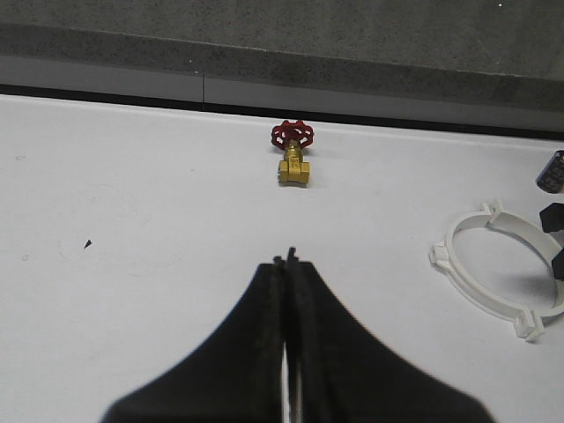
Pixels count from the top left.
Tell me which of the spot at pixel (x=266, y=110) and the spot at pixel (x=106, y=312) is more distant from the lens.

the spot at pixel (x=266, y=110)

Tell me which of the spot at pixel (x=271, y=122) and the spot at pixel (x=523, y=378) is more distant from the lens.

the spot at pixel (x=271, y=122)

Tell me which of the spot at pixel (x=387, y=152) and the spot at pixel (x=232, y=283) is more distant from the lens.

the spot at pixel (x=387, y=152)

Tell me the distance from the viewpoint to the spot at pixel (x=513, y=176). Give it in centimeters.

55.2 cm

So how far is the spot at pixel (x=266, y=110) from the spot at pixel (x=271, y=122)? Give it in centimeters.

2.2 cm

